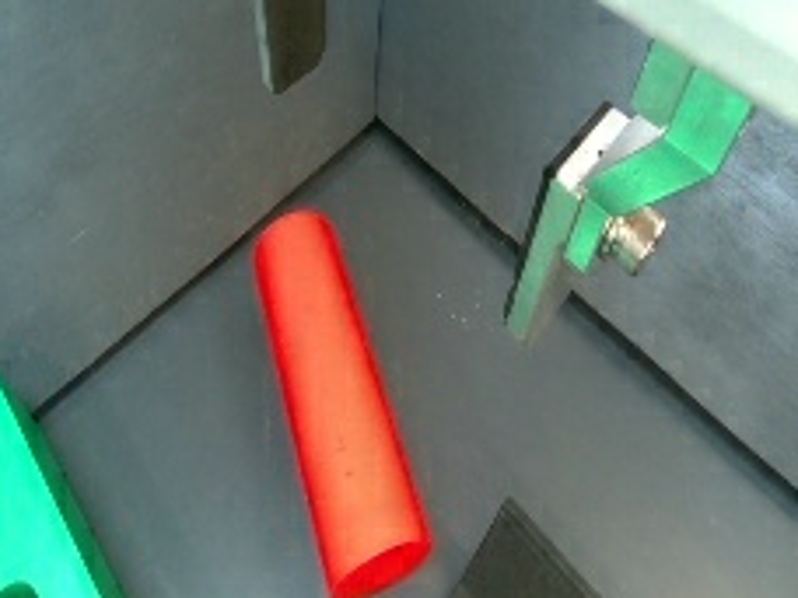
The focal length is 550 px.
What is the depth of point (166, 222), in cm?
33.2
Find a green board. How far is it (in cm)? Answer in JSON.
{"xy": [15, 582], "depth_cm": 22.0}
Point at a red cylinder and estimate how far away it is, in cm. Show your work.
Location: (344, 407)
Endpoints: (287, 416), (382, 393)
Size in the image = sqrt((382 - 287)**2 + (416 - 393)**2) = 98 px
Actual size ~ 4.7 cm
Distance from the camera = focal length * actual size / size in the image = 550 * 4.7 / 98 = 26.4 cm
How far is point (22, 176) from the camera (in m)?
0.292
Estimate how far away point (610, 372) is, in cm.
32.1
